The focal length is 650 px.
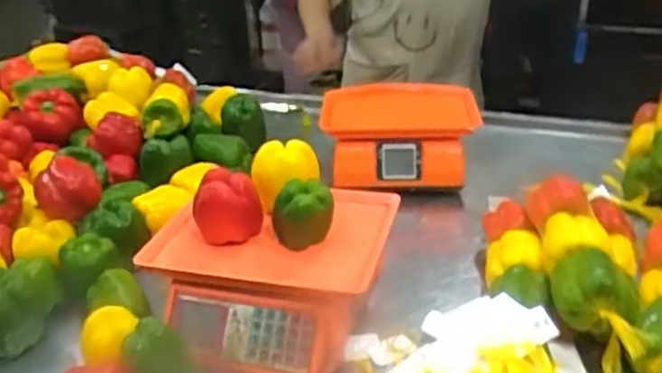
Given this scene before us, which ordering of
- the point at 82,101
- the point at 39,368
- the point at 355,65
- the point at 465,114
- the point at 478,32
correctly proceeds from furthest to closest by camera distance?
the point at 355,65 → the point at 478,32 → the point at 82,101 → the point at 465,114 → the point at 39,368

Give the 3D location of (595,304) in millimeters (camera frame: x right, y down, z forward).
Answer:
(295, 132, 726)

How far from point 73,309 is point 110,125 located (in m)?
0.392

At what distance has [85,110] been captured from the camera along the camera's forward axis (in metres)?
1.218

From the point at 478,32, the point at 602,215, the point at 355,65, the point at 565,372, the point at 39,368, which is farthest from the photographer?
the point at 355,65

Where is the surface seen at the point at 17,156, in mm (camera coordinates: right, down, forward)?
(-536, -51, 1121)

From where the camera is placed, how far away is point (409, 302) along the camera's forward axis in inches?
35.38

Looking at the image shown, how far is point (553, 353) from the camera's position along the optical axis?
0.751 m

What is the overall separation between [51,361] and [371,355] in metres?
0.406

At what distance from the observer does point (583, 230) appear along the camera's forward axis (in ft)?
2.728

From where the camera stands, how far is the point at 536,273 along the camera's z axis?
83.0cm

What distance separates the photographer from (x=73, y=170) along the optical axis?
95.9 centimetres

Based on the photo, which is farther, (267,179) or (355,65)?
(355,65)

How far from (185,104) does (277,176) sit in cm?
46.6

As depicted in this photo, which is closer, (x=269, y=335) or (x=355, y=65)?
(x=269, y=335)

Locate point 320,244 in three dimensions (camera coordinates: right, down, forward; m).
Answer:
(-0.013, 0.073, 0.815)

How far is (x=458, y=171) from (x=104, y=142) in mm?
617

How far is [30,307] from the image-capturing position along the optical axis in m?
0.809

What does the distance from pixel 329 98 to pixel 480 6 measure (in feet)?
1.711

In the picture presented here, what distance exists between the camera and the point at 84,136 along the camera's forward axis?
114.9cm

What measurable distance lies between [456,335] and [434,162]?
16.43 inches

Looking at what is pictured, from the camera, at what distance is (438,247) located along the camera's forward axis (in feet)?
3.317

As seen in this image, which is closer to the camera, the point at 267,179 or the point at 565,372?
the point at 565,372
